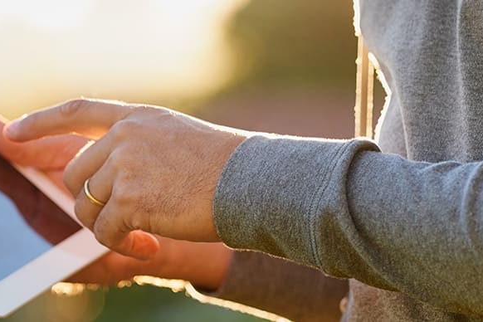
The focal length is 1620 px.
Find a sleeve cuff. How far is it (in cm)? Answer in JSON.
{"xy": [276, 193], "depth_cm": 86.7}
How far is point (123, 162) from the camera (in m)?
0.93
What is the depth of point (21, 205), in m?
1.10
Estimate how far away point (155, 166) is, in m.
0.92
